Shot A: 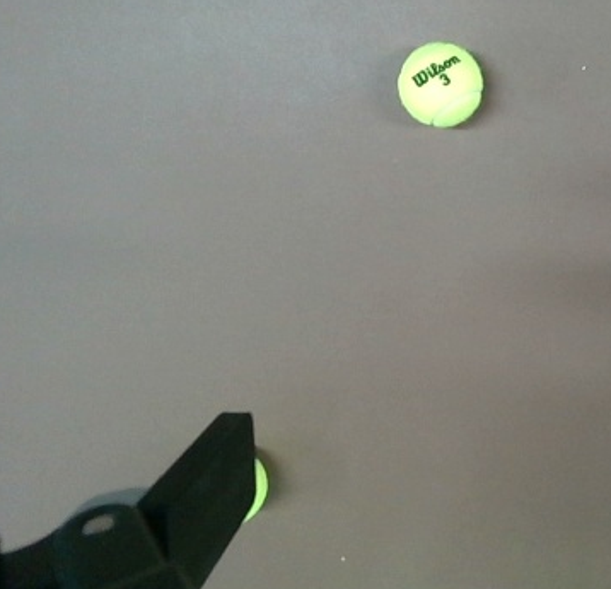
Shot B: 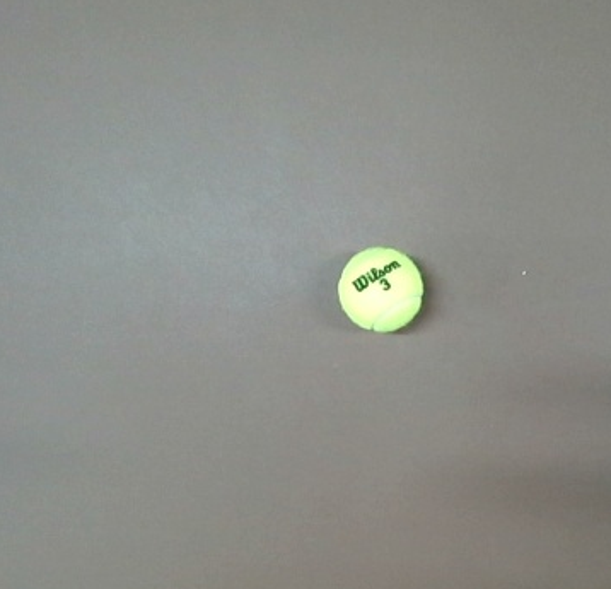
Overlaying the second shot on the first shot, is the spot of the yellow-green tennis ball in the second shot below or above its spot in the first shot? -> below
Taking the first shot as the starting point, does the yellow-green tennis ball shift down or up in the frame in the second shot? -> down
